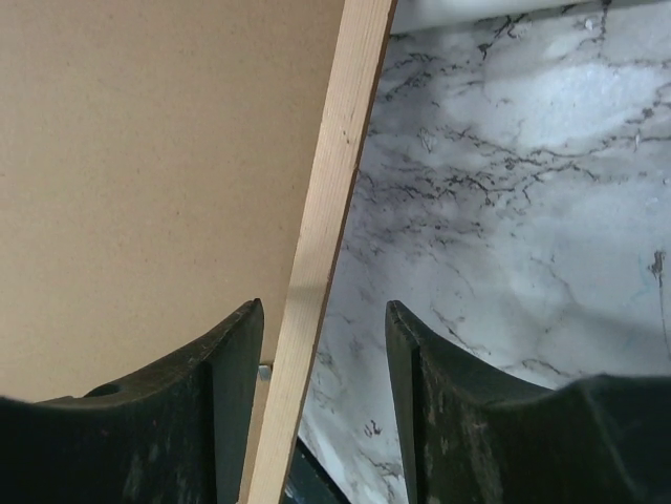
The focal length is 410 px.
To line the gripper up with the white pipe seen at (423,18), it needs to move 0.04 m right.
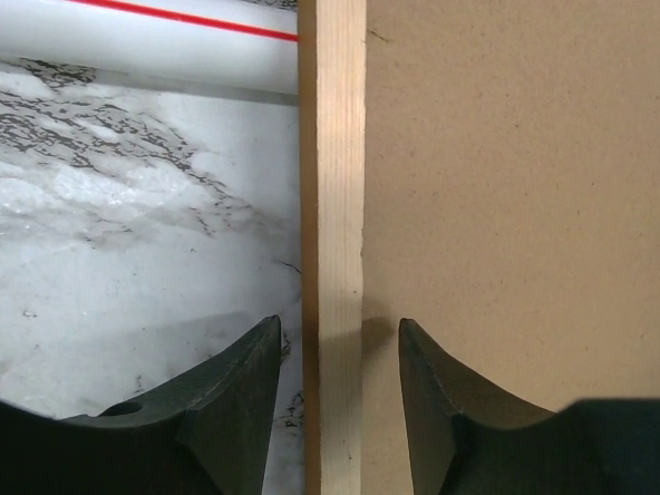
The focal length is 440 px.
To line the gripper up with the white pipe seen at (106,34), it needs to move 0.06 m left.
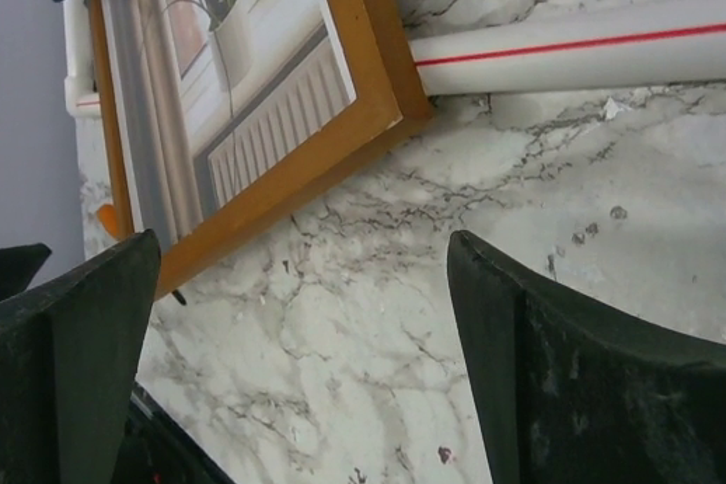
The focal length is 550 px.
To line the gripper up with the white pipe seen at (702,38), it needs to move 0.11 m right.
